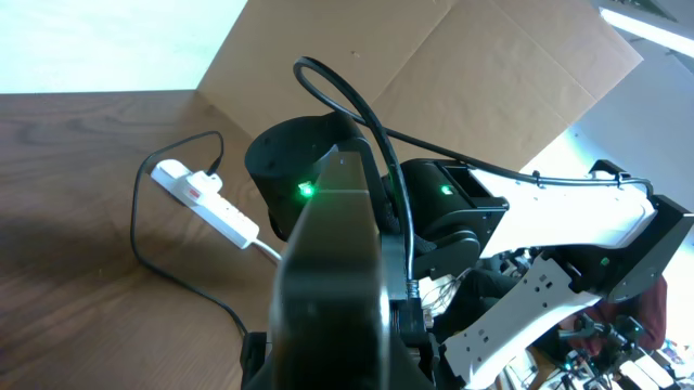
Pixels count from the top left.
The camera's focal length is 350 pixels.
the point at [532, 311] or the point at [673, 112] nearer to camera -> Weighing the point at [532, 311] against the point at [673, 112] for camera distance, the nearer is the point at [532, 311].
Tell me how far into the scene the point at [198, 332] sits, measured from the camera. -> The photo places the point at [198, 332] at a depth of 17.5 in.
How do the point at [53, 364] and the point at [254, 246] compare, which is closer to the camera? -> Of the two, the point at [53, 364] and the point at [254, 246], the one nearest the camera is the point at [53, 364].
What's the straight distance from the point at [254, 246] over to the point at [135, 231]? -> The vector from the point at [254, 246] to the point at [135, 231] has a length of 8.2 in.
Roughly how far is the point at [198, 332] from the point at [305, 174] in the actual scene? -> The point at [198, 332] and the point at [305, 174] are 13.9 in apart.
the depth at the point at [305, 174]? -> By my estimate, the point at [305, 174] is 7.7 in from the camera.
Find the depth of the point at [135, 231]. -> The camera sees the point at [135, 231] at a depth of 19.5 in.
